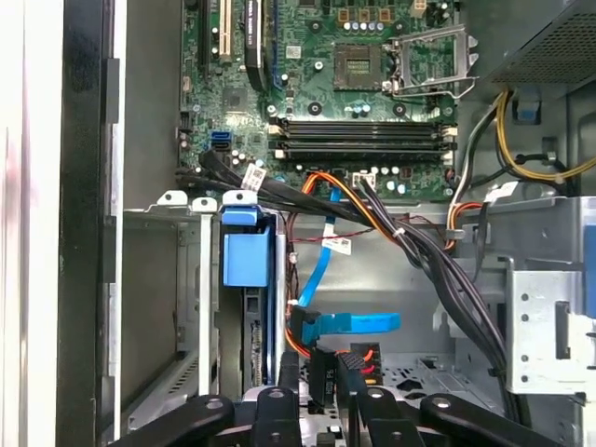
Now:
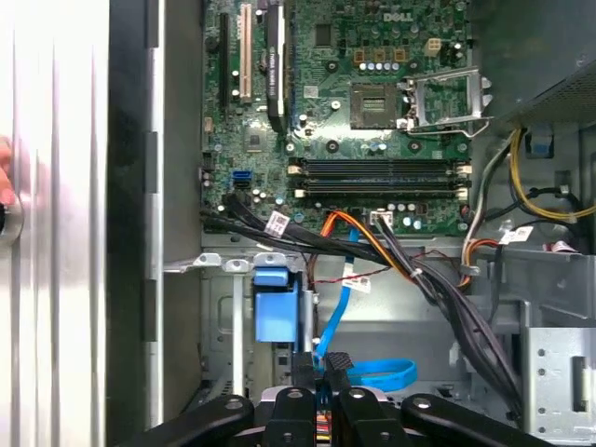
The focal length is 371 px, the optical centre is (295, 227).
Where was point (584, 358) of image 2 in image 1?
[568, 303]
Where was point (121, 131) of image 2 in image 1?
[79, 55]
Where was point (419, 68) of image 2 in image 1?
[405, 29]
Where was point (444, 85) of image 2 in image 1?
[430, 47]
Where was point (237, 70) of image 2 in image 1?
[216, 27]
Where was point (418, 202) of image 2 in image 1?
[402, 166]
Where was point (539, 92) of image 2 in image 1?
[526, 41]
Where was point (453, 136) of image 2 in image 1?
[438, 99]
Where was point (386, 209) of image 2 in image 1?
[369, 171]
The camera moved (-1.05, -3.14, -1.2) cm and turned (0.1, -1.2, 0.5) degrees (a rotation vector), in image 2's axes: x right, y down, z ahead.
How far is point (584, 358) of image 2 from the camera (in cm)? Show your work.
Same point in image 1: (568, 303)
Lens distortion: small
With the camera's turn undone = (568, 303) rotated by (-0.1, 1.2, -0.5) degrees = (581, 302)
Disparity in y = 302 - 358 = -56 px
Pixels from centre = 302 - 227 = 75 px
Depth = (focal length * move down - pixels from centre * move ahead) / disparity = (371 * (-3.14) - 75 * (-1.2)) / (-56) = (-1164.94 - (-90)) / (-56) = -1074.94 / (-56) = 19.2 cm
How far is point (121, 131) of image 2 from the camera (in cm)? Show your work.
Same point in image 1: (79, 55)
Lens distortion: small
With the camera's turn undone = (79, 55) rotated by (-0.1, 1.2, -0.5) degrees = (88, 60)
Disparity in y = 60 - 131 = -71 px
Pixels from centre = 60 - 227 = -167 px
Depth = (focal length * move down - pixels from centre * move ahead) / disparity = (371 * (-3.14) - (-167) * (-1.2)) / (-71) = (-1164.94 - 200.4) / (-71) = -1365.34 / (-71) = 19.2 cm
